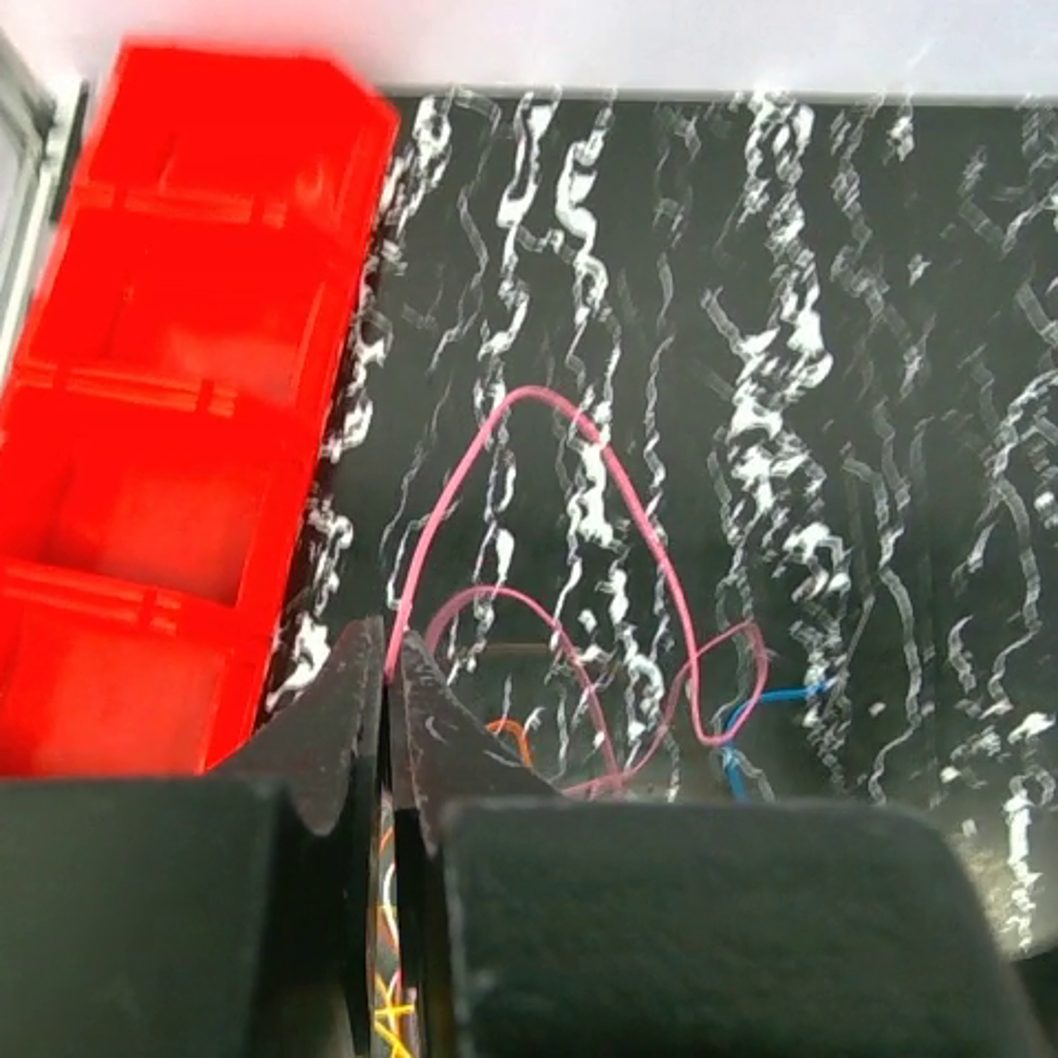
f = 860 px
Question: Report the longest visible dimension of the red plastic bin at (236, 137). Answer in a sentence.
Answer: End to end, the red plastic bin at (236, 137) spans about 182 millimeters.

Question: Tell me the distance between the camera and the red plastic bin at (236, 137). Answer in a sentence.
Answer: The camera is separated from the red plastic bin at (236, 137) by 609 millimeters.

